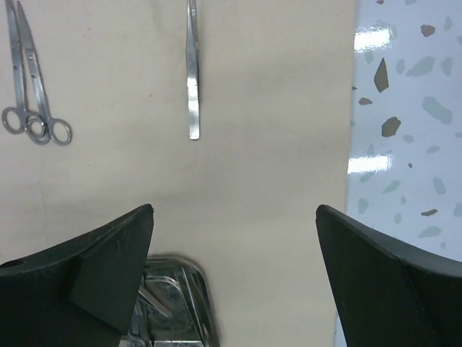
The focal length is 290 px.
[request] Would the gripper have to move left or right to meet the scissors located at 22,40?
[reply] Left.
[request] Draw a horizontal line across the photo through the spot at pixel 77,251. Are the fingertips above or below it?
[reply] Above.
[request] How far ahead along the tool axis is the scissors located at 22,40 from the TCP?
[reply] 19.6 cm.
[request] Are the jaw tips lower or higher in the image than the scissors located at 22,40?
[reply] Lower.
